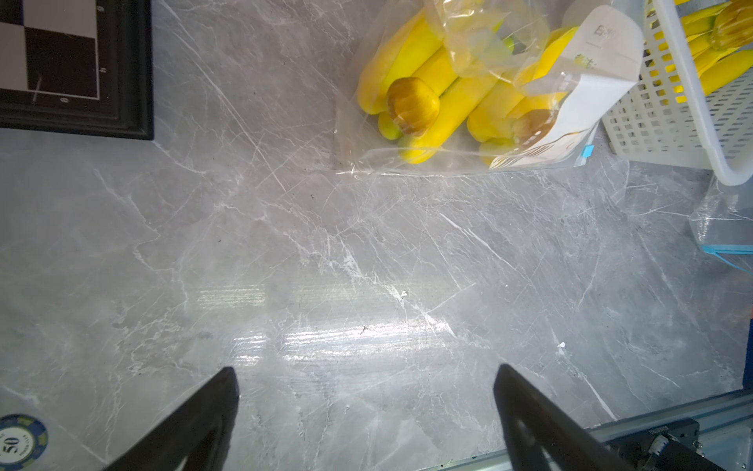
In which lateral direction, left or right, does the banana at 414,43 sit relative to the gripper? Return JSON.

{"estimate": "right"}

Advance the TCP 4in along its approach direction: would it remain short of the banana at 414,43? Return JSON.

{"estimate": true}

